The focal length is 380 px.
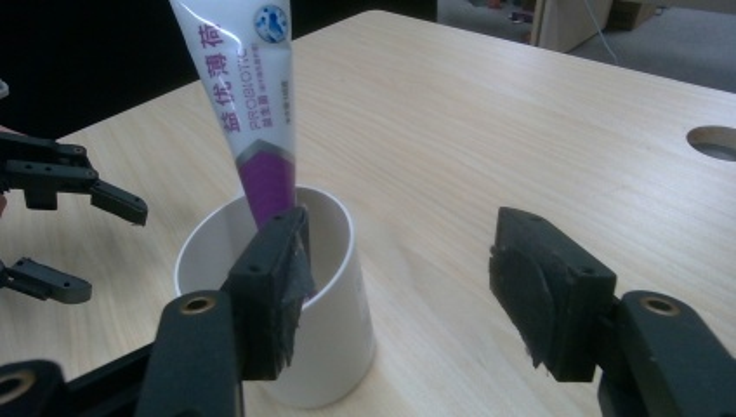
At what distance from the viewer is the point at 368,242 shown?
0.281 m

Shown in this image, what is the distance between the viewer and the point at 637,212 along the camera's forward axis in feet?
0.872

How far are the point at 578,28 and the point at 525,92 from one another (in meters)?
1.863

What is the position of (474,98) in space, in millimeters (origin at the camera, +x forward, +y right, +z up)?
(404, 115, 118)

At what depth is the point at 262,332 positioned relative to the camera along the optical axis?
71 millimetres

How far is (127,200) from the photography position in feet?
0.885

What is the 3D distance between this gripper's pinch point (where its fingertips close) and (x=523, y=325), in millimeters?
43

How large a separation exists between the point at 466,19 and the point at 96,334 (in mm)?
2591

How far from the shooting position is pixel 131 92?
0.582 m

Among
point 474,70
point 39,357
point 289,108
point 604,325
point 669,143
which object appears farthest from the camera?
point 474,70

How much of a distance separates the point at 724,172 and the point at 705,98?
0.113 metres

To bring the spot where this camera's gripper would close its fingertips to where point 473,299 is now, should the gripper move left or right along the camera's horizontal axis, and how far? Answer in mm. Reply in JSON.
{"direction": "right", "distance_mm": 57}

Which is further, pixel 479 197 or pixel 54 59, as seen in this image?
pixel 54 59

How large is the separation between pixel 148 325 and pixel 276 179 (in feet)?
0.587

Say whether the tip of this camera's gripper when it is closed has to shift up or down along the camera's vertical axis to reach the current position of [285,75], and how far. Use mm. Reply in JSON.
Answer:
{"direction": "up", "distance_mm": 57}

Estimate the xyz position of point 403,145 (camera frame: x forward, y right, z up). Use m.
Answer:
(0.360, 0.034, 0.060)

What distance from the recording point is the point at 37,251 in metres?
0.325

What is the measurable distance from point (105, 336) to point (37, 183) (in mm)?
112

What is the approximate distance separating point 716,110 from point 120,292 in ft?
1.708

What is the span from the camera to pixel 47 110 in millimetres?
533

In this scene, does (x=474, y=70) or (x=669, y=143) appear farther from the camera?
(x=474, y=70)

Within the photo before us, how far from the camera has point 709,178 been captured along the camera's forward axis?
0.916ft

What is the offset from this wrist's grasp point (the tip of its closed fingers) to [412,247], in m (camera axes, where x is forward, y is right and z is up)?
(0.159, 0.023, -0.022)

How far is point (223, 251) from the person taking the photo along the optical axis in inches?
7.26

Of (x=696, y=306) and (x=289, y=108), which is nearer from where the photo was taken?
(x=289, y=108)

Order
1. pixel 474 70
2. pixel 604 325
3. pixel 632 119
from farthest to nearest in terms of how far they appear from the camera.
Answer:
1. pixel 474 70
2. pixel 632 119
3. pixel 604 325

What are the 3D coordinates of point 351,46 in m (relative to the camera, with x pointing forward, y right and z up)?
(0.546, -0.023, 0.235)
